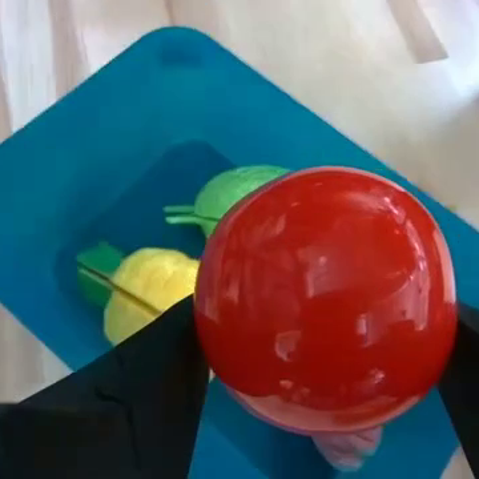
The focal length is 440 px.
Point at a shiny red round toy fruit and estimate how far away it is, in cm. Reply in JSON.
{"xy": [326, 290], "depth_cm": 7.5}
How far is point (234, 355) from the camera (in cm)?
8.0
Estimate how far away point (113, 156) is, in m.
0.187
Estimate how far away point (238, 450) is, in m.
0.187
